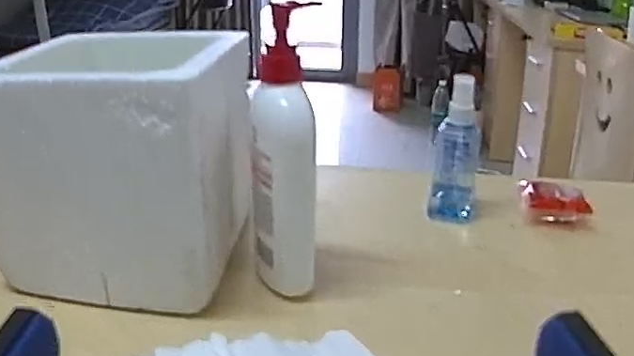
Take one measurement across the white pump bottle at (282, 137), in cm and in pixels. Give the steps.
Physical size ~ 19.6 cm
Endpoints: (280, 4), (286, 297)
Size in the image = sqrt((286 - 280)**2 + (297 - 4)**2) = 293 px
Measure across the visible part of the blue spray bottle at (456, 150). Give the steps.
Physical size ~ 13.2 cm
Endpoints: (450, 222), (464, 73)
Size in the image = sqrt((464 - 450)**2 + (222 - 73)**2) = 150 px
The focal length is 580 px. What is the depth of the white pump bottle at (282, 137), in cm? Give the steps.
Distance from the camera = focal length * physical size / size in the image = 580 * 19.6 / 293 = 38.8 cm
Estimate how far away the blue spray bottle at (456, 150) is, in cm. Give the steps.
Distance from the camera = focal length * physical size / size in the image = 580 * 13.2 / 150 = 51.0 cm
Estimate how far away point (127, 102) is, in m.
0.320
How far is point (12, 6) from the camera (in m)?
3.269
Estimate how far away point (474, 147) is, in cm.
48.2
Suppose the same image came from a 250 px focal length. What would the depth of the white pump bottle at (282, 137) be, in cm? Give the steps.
Distance from the camera = focal length * physical size / size in the image = 250 * 19.6 / 293 = 16.7 cm
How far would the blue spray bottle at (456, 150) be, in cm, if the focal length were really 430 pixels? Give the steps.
Distance from the camera = focal length * physical size / size in the image = 430 * 13.2 / 150 = 37.8 cm
